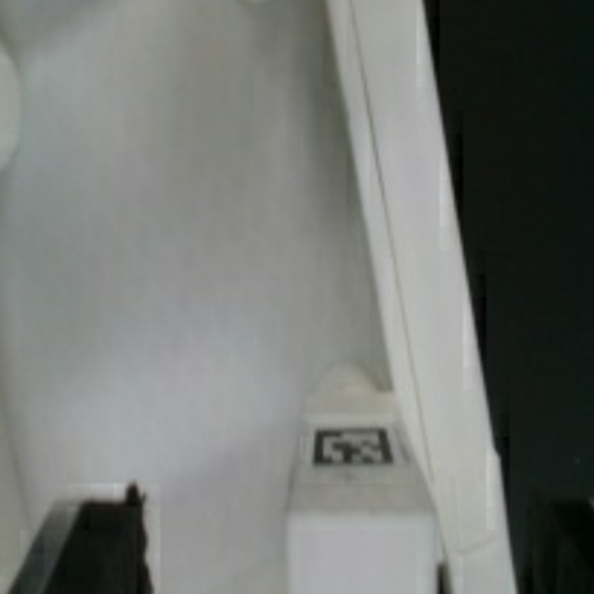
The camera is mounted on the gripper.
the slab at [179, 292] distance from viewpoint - 183 mm
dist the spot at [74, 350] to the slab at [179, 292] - 46 mm
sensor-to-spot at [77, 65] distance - 180 mm
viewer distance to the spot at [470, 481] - 152 mm
